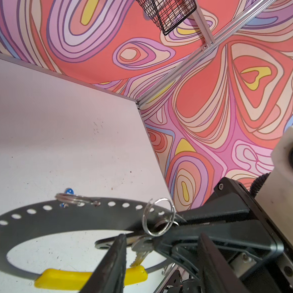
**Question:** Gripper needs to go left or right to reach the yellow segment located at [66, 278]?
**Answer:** Left, no doubt.

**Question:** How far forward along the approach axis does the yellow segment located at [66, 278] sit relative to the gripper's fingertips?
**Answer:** 0.006 meters ahead.

